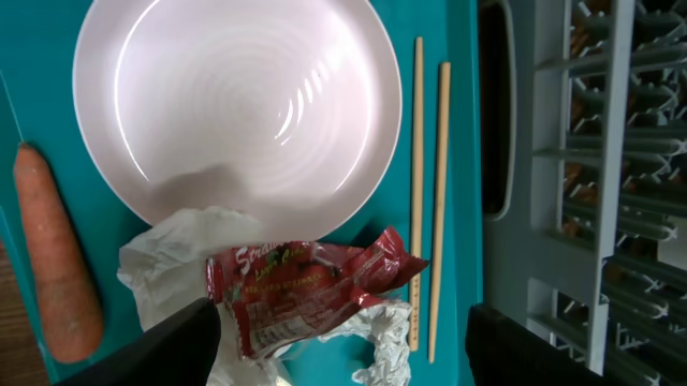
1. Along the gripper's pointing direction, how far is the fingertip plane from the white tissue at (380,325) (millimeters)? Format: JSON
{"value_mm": 88}
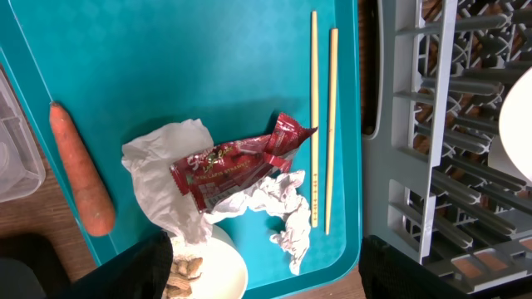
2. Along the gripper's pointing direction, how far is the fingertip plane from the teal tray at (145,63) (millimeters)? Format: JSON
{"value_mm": 180}
